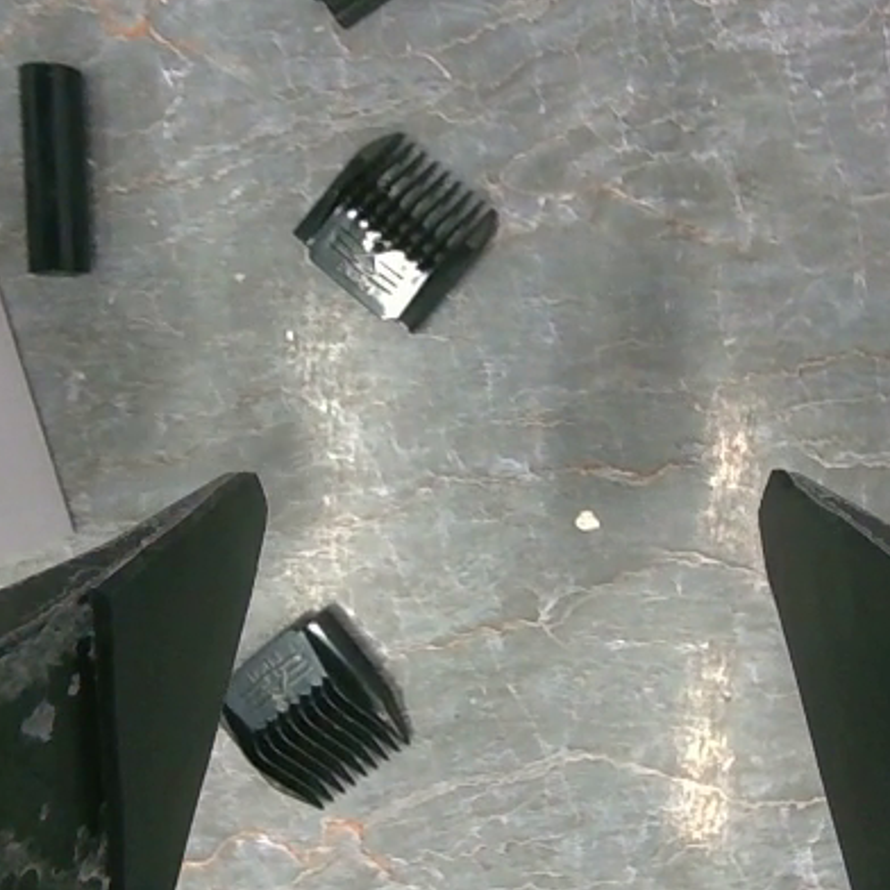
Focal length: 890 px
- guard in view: Yes
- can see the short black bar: Yes
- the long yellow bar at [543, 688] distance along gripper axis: Not in the image
